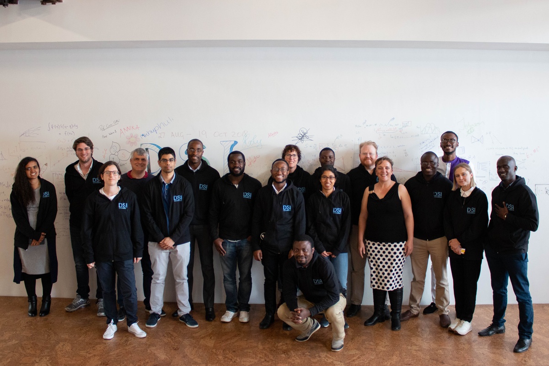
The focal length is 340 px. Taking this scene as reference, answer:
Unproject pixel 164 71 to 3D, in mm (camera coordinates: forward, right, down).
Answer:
(4051, -1313, -1330)

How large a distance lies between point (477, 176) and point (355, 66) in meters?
1.94

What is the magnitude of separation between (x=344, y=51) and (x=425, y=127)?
130 centimetres

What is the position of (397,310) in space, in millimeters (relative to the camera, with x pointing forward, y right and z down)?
(3412, 1230, 1280)

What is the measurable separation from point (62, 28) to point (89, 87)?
0.66m

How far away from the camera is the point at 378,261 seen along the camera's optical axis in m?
3.39

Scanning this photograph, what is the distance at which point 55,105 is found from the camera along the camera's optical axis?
4117 mm

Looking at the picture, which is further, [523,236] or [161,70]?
[161,70]

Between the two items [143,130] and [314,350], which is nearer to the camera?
[314,350]

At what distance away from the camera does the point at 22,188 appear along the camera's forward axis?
11.7ft

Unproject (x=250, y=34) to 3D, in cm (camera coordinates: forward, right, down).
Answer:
(375, -26, -163)

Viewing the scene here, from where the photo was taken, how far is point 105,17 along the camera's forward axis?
12.5 feet

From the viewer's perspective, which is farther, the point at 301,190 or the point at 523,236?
the point at 301,190

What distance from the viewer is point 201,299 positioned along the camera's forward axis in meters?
4.12

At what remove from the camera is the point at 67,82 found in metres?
4.10

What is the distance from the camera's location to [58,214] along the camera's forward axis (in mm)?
4137

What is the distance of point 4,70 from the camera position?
4.13 m

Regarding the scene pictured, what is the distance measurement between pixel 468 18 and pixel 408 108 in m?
1.10

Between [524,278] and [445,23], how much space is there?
8.91 feet

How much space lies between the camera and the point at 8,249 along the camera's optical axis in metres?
4.21

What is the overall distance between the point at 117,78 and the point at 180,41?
92 centimetres
